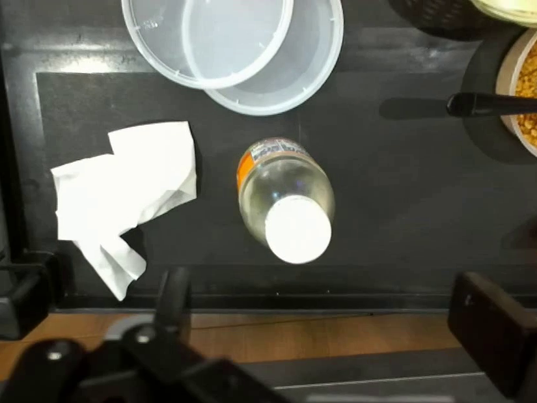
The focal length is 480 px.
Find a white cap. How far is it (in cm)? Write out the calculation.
Position in the image: (298, 225)
Edges: (298, 195), (298, 263)
Apparent size = 263 − 195 = 68 px
Real size ≈ 3.6 cm
Distance from the camera = focal length × real size ÷ apparent size = 480 × 3.6 ÷ 68 = 25.4 cm
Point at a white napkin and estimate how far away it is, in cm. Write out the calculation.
Position in the image: (121, 187)
Edges: (76, 245), (191, 133)
Apparent size = √((191 − 76)² + (245 − 133)²) = 161 px
Real size ≈ 13.4 cm
Distance from the camera = focal length × real size ÷ apparent size = 480 × 13.4 ÷ 161 = 40.0 cm
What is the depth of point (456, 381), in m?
0.415
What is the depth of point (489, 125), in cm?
37.6
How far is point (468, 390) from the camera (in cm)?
41.9
